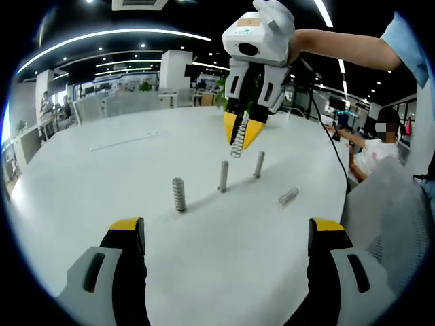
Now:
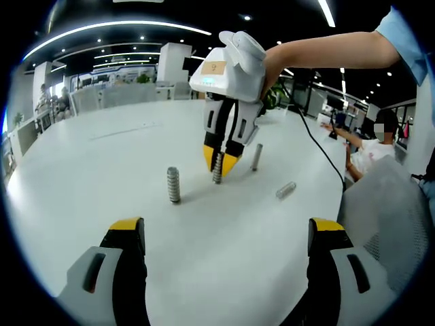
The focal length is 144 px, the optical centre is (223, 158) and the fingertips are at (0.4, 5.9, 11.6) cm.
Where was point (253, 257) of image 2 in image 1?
[255, 262]
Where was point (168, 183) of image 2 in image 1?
[174, 192]
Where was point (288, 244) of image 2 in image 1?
[290, 249]
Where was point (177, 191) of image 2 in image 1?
[182, 200]
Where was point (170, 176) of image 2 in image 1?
[175, 187]
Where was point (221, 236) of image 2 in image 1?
[225, 243]
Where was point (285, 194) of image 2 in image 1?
[288, 200]
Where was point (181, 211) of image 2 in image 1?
[186, 219]
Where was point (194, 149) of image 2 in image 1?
[199, 158]
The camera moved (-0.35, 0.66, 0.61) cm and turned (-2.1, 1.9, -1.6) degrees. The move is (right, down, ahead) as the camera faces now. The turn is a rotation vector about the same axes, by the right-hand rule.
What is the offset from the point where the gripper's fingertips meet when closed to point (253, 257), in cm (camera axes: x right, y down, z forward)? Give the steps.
In image 1: (255, 262)
Lens distortion: too large to triangulate
Estimated depth ≈ 13.5 cm
Right of the camera ≈ 3.4 cm
Down from the camera ≈ 11.4 cm
From the fingertips = (right, down, depth) - fingertips = (3.4, 11.4, 13.5) - (0.4, 5.9, 11.6) = (3.0, 5.5, 1.9) cm
Between the fingers? no
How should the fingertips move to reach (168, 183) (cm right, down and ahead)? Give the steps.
In image 1: (174, 192)
Lens distortion: small
Corrected for the turn = (174, 192) rotated by (2.1, -1.9, 1.6) degrees = (168, 185)
Shift in y = 185 - 183 = 2 px, too small to triangulate
Estimated depth ≈ 17.4 cm
Right of the camera ≈ -7.0 cm
Down from the camera ≈ 3.2 cm
From the fingertips = (right, down, depth) - fingertips = (-7.0, 3.2, 17.4) - (0.4, 5.9, 11.6) = (-7.4, -2.7, 5.8) cm
Between the fingers? no
